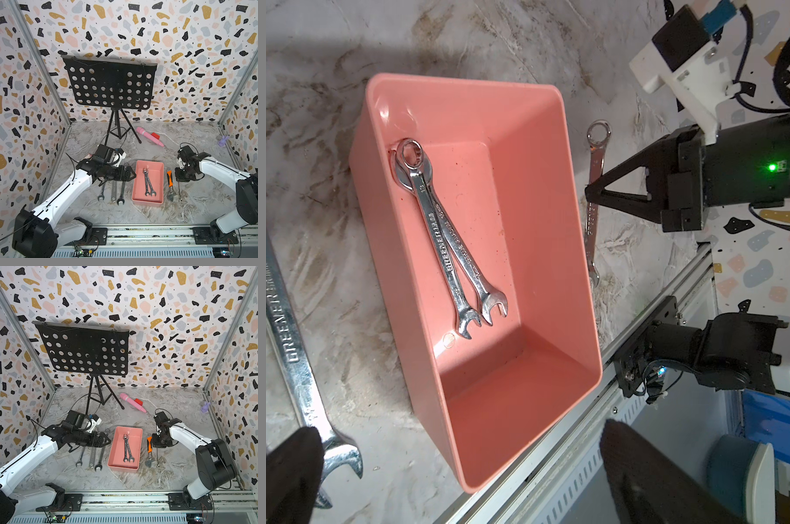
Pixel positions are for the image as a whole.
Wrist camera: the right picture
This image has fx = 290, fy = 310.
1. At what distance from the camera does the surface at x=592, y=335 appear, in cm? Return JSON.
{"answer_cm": 27}
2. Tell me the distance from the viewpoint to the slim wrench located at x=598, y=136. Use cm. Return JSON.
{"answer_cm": 43}
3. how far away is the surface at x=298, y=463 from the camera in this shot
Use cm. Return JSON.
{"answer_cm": 7}
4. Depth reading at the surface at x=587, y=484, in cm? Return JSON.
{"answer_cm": 41}
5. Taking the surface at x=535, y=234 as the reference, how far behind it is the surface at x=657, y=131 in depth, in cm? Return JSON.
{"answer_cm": 28}
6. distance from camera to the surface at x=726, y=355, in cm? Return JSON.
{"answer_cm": 43}
